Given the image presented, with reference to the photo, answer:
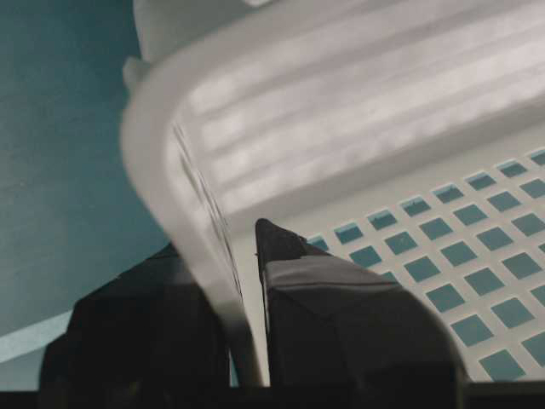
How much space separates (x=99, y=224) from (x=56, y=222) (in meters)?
0.016

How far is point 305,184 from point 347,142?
25 mm

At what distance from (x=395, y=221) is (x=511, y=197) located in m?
0.055

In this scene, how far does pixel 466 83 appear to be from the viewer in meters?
0.237

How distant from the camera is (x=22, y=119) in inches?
7.59

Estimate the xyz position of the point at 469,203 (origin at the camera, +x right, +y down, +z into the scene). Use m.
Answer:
(0.094, 0.001, 0.246)

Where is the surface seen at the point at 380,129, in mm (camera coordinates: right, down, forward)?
(51, -31, 235)

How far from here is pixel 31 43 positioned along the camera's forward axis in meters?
0.184

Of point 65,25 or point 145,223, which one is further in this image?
point 145,223

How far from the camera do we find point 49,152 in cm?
20.0

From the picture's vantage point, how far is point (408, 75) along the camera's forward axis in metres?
0.224

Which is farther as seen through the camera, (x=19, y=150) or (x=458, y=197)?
(x=458, y=197)

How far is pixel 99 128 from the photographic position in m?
0.202

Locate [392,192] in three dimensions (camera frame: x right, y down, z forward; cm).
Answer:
(6.0, -0.4, 24.8)

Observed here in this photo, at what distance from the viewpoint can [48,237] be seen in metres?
0.213

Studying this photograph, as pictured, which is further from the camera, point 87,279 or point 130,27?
point 87,279

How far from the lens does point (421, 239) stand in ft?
0.777

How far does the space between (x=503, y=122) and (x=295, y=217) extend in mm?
109

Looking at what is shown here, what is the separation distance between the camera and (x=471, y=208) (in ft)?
0.801

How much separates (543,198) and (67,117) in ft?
0.676

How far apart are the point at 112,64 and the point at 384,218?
5.21 inches
